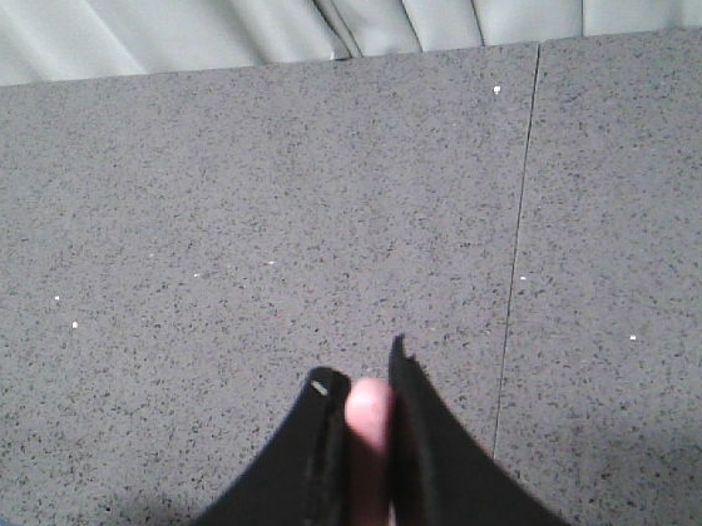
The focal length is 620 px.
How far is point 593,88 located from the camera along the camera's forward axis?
1.339ft

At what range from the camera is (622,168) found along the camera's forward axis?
0.37m

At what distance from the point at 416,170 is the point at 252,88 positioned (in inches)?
7.28

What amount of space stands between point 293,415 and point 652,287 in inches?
11.11

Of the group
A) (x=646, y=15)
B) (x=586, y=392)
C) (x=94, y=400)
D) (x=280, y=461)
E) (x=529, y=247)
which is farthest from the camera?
(x=646, y=15)

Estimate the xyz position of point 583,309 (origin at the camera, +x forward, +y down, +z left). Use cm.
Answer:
(32.5, 2.5, -12.2)

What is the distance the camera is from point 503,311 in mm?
338

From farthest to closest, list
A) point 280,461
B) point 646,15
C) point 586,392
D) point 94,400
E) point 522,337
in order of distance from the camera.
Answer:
point 646,15
point 94,400
point 522,337
point 586,392
point 280,461

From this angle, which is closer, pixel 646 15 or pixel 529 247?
pixel 529 247

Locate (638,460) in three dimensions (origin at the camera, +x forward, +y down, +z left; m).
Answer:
(0.279, 0.088, -0.128)

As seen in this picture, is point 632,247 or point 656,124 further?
point 656,124

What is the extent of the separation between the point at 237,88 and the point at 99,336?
0.775 feet

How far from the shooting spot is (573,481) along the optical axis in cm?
28.2

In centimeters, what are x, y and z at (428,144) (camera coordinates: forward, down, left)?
(42.4, -8.2, -5.3)

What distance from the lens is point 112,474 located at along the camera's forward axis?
35.2 centimetres

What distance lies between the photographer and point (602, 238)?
1.132 feet

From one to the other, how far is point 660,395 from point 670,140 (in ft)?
0.53

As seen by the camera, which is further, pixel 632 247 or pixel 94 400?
pixel 94 400

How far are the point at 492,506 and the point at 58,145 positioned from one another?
22.42 inches

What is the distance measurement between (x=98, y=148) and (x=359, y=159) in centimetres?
24.3

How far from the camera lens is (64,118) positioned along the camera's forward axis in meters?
0.57

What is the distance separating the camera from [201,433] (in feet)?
1.15

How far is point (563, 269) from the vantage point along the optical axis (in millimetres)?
341
